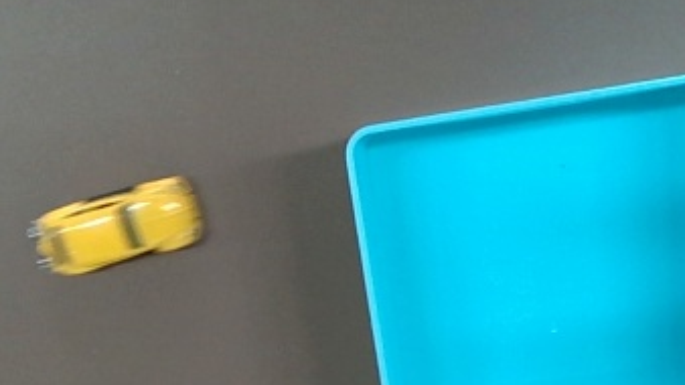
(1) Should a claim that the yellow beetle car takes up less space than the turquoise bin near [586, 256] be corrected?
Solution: No.
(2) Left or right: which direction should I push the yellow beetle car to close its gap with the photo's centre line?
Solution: Right.
